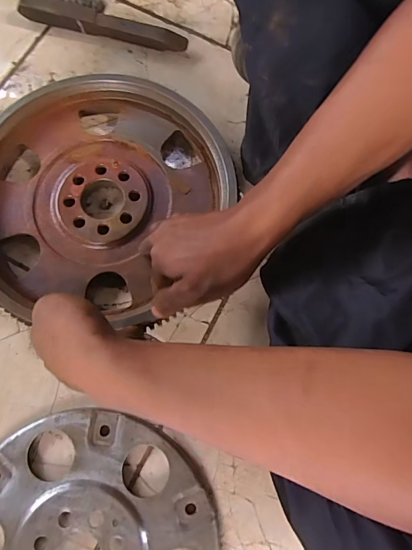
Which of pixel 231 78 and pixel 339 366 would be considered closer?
pixel 339 366

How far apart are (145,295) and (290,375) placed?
25.0 cm

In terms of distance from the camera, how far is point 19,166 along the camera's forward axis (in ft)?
1.600

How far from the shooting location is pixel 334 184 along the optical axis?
0.297m

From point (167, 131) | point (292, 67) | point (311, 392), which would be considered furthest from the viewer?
point (167, 131)

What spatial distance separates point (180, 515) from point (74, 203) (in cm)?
35.4

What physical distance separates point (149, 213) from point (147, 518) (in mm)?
320

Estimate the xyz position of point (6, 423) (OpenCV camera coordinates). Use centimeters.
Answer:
(-21.2, 15.7, 42.0)

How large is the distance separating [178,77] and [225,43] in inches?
3.69

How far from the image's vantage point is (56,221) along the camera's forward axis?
17.85 inches

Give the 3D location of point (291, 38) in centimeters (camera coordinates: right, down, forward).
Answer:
(8.2, -22.8, 36.2)

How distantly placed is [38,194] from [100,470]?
317 mm

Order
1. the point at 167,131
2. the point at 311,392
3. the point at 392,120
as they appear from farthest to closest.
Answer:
the point at 167,131 → the point at 392,120 → the point at 311,392

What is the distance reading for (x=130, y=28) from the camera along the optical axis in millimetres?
507

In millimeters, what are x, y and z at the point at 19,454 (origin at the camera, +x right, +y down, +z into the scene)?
(-191, 183, 408)

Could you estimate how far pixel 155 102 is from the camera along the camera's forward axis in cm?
47.8

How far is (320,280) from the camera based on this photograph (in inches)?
13.02

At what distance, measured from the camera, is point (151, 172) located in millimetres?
473

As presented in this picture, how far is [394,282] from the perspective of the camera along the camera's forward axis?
299mm

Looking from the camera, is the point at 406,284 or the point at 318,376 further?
the point at 406,284

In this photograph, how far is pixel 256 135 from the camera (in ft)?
1.454

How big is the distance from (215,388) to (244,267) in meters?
0.117

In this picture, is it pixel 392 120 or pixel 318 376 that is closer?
pixel 318 376
